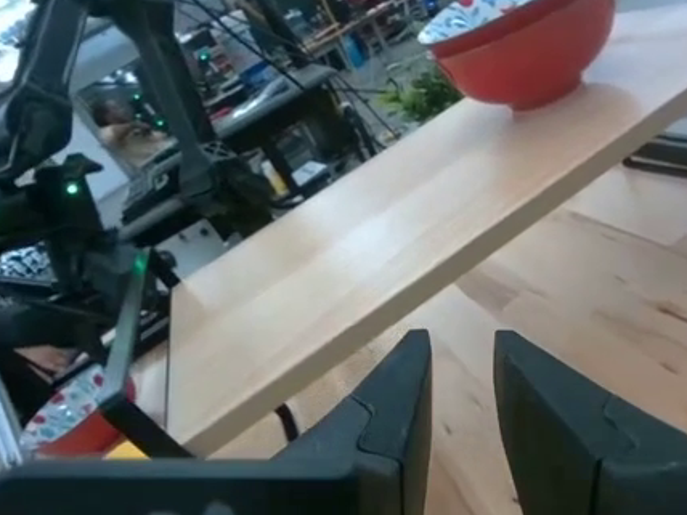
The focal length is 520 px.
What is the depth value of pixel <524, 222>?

around 22.7 cm

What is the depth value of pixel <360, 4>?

around 444.9 cm

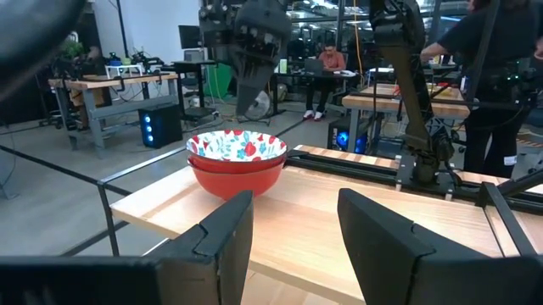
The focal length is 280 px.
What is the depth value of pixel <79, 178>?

around 270.5 cm

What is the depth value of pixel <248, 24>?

around 33.3 cm

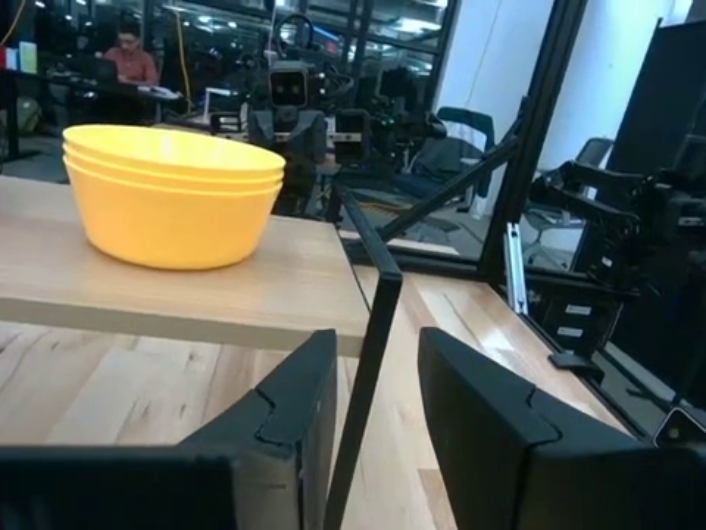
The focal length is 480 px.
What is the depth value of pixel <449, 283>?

around 76.8 cm

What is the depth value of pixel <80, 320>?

around 19.7 cm

